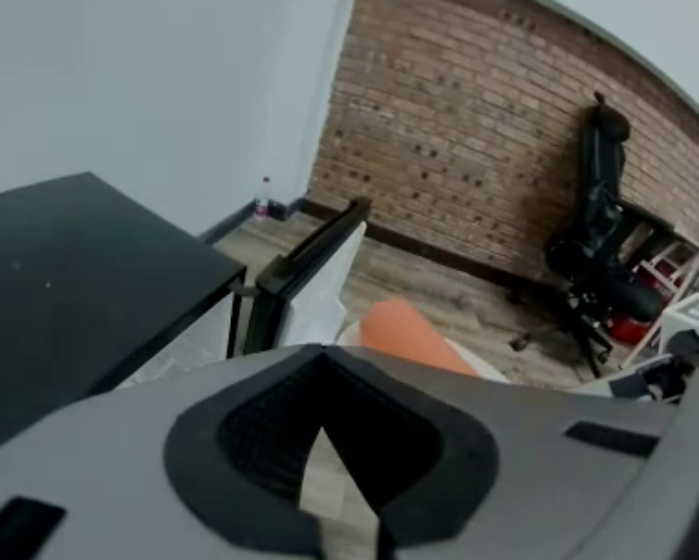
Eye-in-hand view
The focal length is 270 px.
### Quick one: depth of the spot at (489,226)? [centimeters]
I'd estimate 141.9 cm.

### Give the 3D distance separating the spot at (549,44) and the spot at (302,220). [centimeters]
It comes to 154.5 cm.

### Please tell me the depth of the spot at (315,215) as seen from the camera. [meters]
That's 1.509 m.

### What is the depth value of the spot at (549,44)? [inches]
Roughly 34.0 in from the viewpoint.

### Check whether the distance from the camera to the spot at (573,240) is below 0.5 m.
No

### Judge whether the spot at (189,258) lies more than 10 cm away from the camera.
Yes

